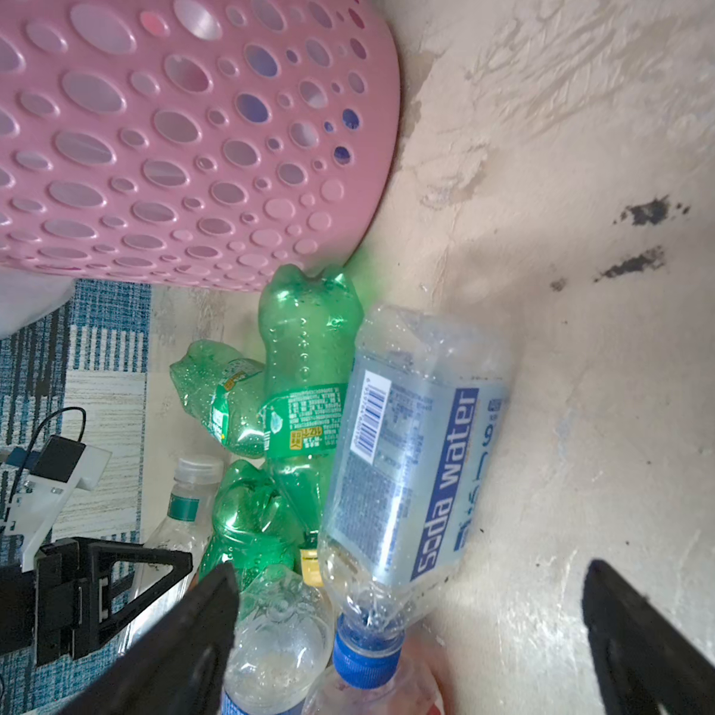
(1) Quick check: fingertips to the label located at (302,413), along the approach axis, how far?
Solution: Around 11.0 cm to go.
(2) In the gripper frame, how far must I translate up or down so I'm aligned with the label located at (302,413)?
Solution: You'd move 3.1 cm down.
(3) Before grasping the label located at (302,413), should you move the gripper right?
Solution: no
